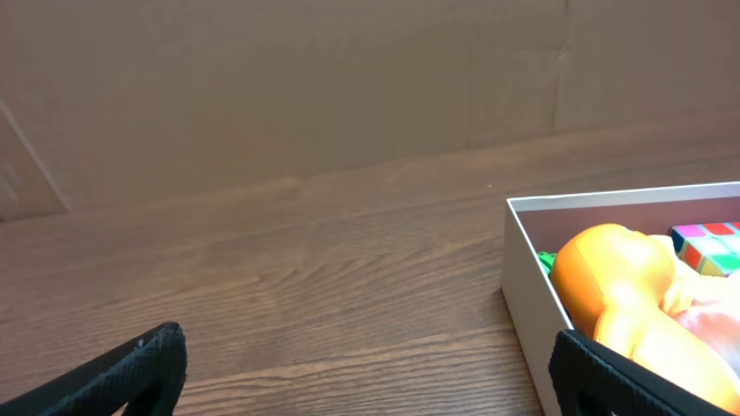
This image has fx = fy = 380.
<question>How far to the side of the end effector does the orange toy lie in inches?</question>
<answer>5.8 right</answer>
<question>For the colour cube, what's the left/right correction for the gripper in inches?</question>
<answer>9.8 right</answer>
<question>How far ahead of the fingertips is the colour cube, measured along the gripper's pointing direction in inches? Number only.</question>
<answer>6.5</answer>
<question>From this vantage point, how far off is the orange toy in inches? Number only.</question>
<answer>8.8</answer>
